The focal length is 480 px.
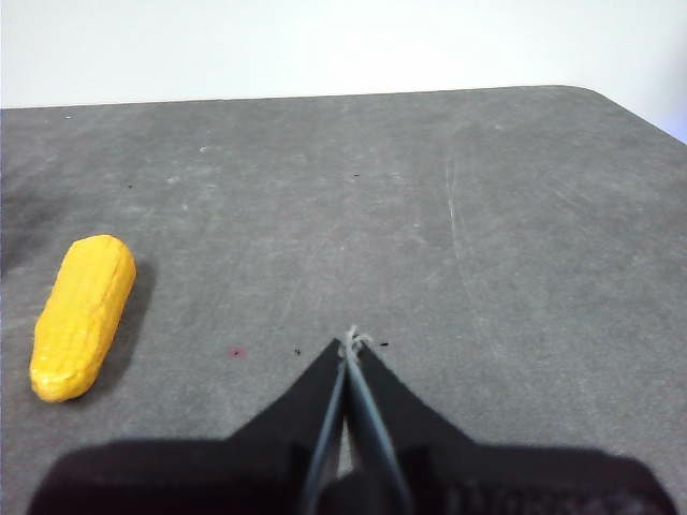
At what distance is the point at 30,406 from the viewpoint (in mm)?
260

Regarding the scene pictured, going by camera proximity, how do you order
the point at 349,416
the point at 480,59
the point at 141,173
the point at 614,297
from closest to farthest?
the point at 349,416 < the point at 614,297 < the point at 141,173 < the point at 480,59

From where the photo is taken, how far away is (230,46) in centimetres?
66.8

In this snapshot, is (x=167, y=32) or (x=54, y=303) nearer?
(x=54, y=303)

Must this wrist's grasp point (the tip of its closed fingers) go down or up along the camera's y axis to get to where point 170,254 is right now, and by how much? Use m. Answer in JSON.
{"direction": "up", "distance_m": 0.030}

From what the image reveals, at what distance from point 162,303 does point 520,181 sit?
34.1cm

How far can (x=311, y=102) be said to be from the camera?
27.22 inches

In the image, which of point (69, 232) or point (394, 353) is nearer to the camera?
point (394, 353)

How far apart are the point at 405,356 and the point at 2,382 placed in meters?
0.229

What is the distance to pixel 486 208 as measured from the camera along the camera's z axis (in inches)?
16.79

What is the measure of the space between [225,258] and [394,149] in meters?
0.257

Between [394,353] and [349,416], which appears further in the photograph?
[394,353]

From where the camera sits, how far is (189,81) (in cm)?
69.1

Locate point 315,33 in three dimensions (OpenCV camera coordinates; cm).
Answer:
(-5.1, -30.5, 66.7)

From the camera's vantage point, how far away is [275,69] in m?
0.691

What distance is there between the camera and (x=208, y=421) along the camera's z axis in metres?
0.249

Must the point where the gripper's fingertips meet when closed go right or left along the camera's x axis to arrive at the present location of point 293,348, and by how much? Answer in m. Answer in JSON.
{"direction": "left", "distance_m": 0.036}

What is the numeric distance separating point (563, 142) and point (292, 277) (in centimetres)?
37.9

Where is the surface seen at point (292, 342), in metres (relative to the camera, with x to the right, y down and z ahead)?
(-0.036, 0.053, 0.293)

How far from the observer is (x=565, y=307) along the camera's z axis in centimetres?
31.7

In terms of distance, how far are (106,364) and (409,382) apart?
0.175 m

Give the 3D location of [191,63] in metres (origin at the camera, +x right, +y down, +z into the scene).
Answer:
(-0.224, -0.268, 0.678)

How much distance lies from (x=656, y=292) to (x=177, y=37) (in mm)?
635

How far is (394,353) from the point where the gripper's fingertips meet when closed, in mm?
165

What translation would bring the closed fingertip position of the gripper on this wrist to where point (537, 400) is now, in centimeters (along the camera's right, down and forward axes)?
(9.6, 4.7, 13.3)

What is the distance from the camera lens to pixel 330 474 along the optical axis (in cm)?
10.3

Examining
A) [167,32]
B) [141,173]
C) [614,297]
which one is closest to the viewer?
[614,297]
